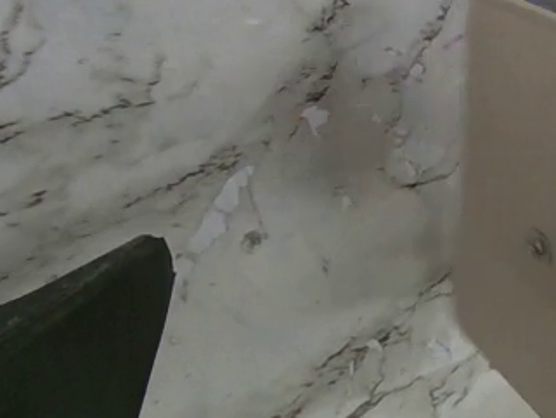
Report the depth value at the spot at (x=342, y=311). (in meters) 0.229m.
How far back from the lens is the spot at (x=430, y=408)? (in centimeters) 25.6cm.
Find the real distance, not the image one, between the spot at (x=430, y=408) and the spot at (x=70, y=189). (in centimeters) 14.2cm.
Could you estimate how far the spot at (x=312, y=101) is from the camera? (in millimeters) 206mm.
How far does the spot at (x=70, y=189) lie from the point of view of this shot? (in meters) 0.187m.
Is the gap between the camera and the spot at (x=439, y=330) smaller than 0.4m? Yes.
